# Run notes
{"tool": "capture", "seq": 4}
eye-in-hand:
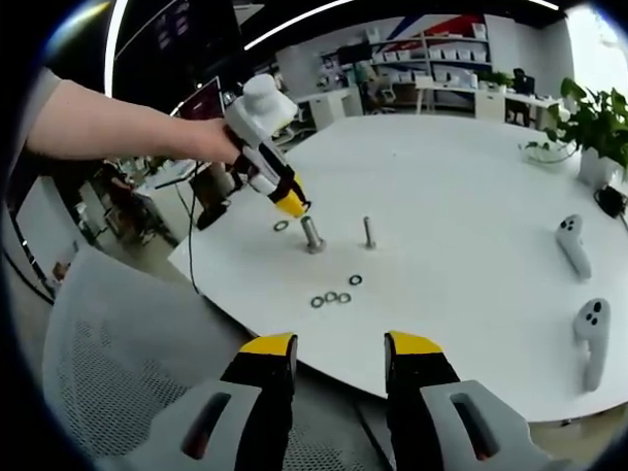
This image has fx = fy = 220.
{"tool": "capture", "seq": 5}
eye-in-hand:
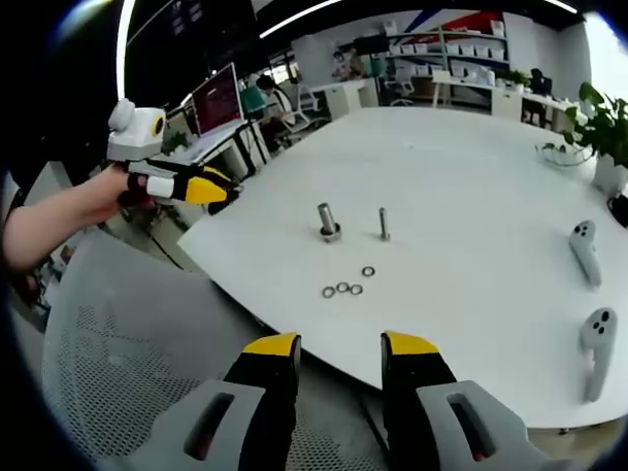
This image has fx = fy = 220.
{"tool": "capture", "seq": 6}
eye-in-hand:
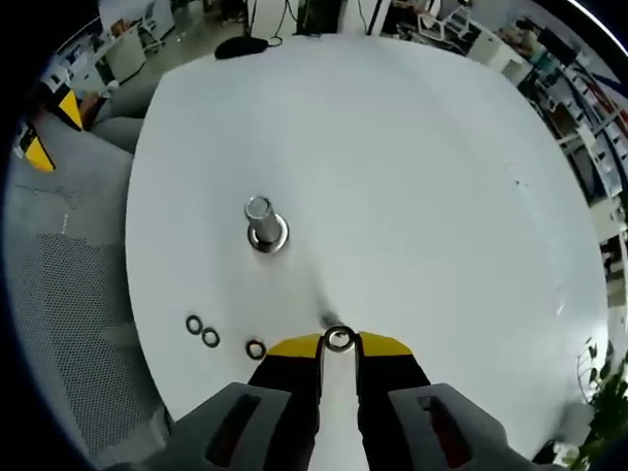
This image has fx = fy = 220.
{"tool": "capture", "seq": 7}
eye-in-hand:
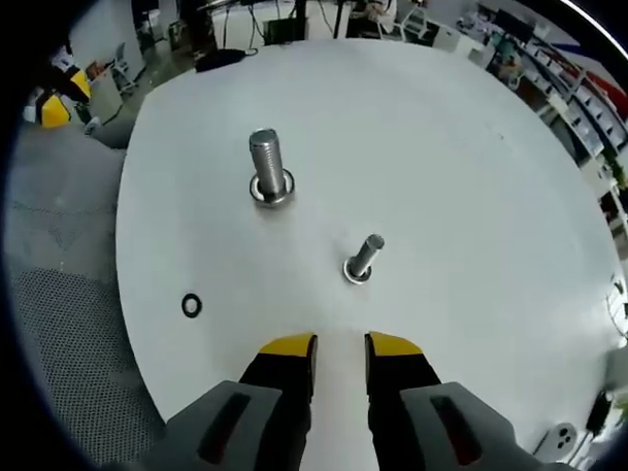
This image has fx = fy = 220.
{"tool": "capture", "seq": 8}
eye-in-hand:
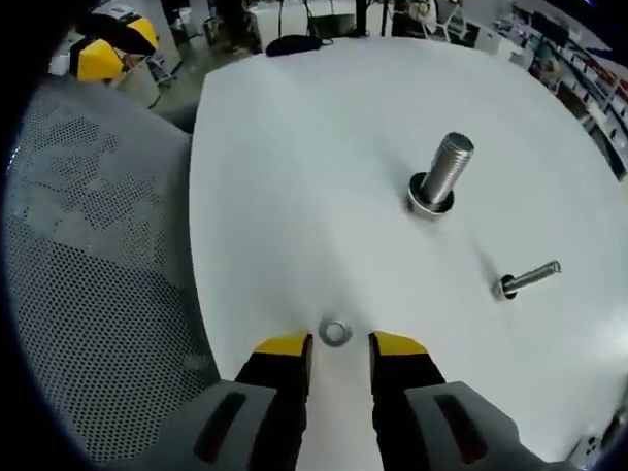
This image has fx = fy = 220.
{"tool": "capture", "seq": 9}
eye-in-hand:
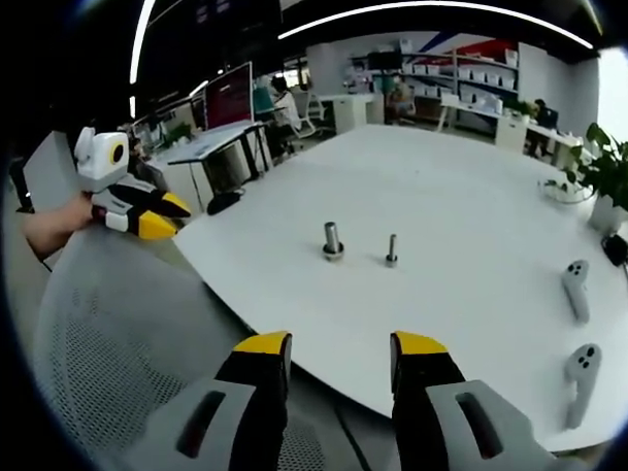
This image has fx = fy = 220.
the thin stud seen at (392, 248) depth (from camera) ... 31.9 cm
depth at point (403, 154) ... 69.9 cm
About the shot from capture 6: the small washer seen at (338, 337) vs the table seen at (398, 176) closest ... the small washer
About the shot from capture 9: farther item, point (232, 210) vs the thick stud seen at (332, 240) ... point (232, 210)
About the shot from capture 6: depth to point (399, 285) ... 19.3 cm
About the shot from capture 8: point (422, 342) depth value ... 11.4 cm
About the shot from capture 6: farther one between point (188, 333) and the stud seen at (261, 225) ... point (188, 333)
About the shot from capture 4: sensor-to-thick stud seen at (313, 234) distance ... 36.3 cm
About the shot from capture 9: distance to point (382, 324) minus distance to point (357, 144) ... -59.3 cm
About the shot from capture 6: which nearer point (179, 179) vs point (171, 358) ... point (171, 358)
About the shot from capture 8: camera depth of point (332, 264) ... 14.1 cm
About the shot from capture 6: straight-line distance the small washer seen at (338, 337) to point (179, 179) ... 23.5 cm
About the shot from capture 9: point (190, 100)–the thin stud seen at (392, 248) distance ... 617.4 cm
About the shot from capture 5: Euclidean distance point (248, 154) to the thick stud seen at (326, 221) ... 78.0 cm
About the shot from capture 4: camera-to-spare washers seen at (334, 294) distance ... 30.7 cm
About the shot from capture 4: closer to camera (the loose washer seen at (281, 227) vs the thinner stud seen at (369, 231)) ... the thinner stud
